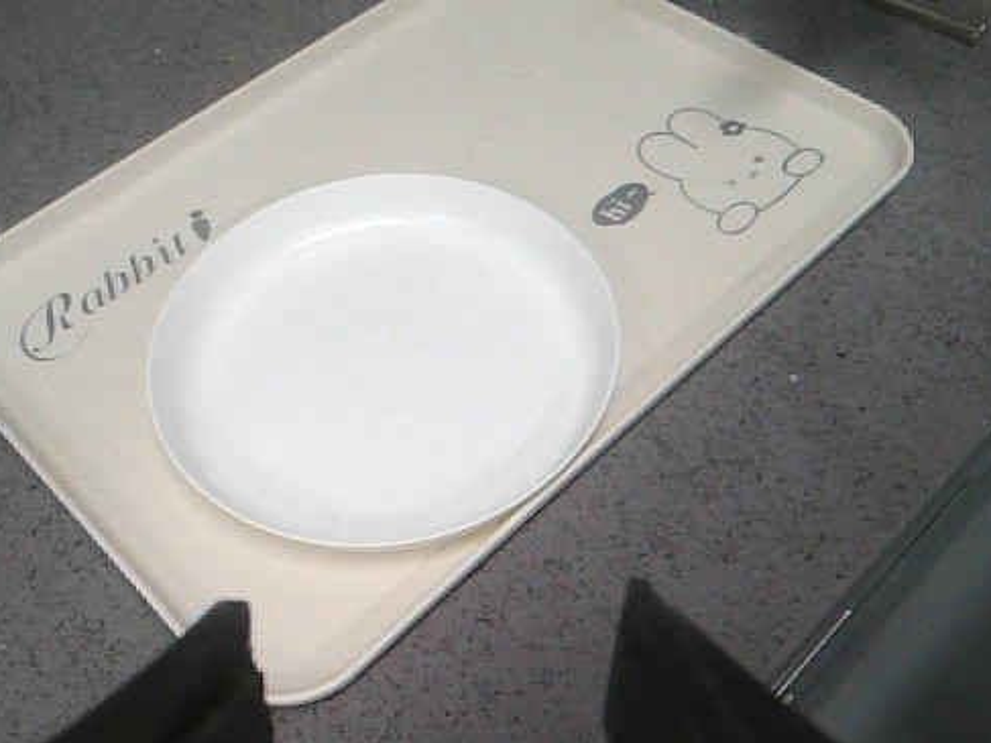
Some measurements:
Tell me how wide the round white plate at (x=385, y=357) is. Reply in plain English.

7.2 inches wide.

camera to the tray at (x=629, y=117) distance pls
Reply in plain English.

About 18.7 inches.

